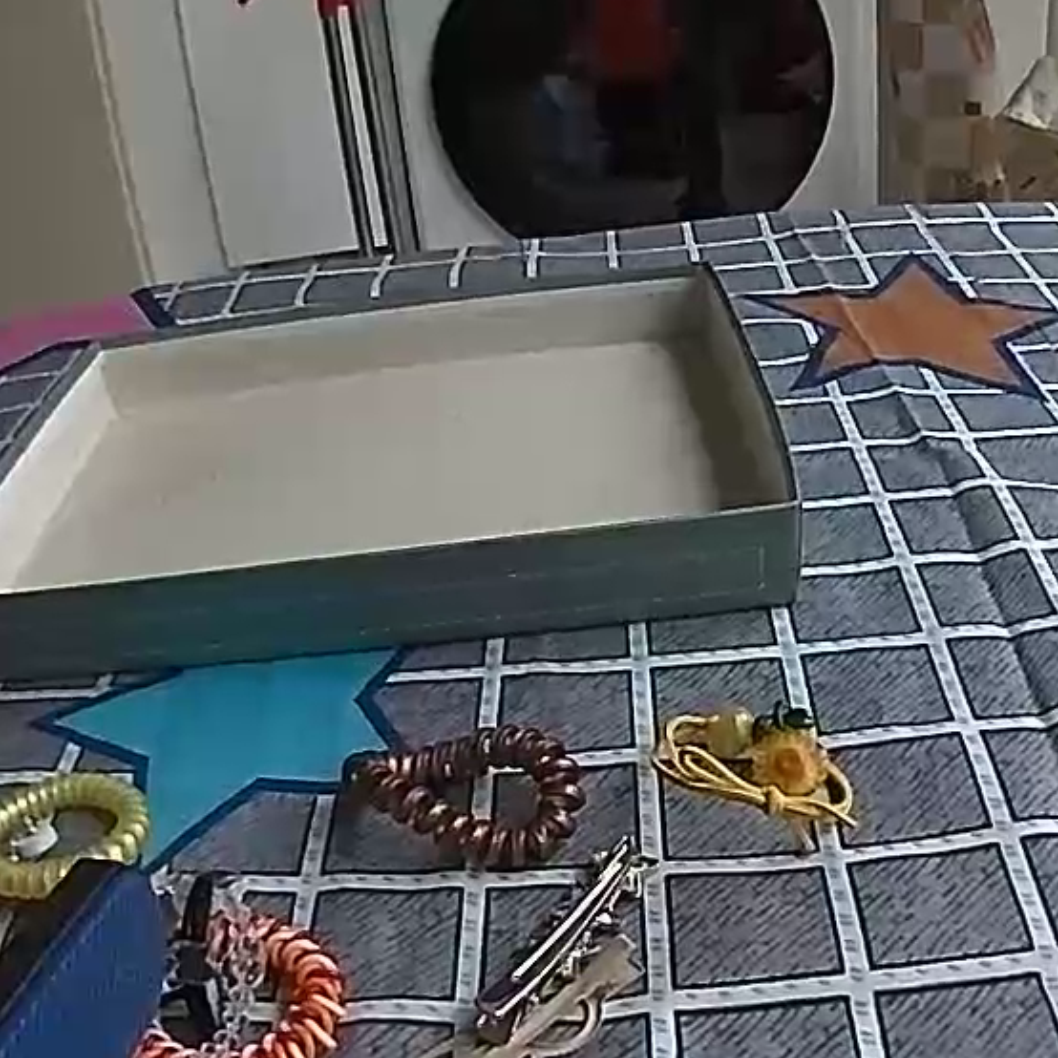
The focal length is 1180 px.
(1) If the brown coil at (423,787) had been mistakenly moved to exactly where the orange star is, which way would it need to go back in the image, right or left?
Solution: Left.
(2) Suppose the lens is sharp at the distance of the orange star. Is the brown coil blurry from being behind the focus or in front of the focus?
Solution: In front of the focus.
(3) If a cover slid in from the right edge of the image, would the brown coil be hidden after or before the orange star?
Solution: After.
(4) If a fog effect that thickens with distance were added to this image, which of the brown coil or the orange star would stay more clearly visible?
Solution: The brown coil.
